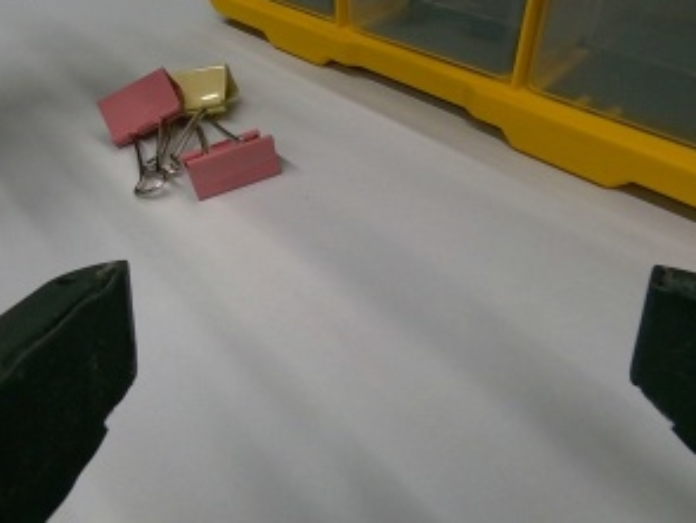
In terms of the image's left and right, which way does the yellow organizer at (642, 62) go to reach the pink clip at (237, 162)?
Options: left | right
left

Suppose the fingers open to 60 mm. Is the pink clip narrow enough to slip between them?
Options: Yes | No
Yes

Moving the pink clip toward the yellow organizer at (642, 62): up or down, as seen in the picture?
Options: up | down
up

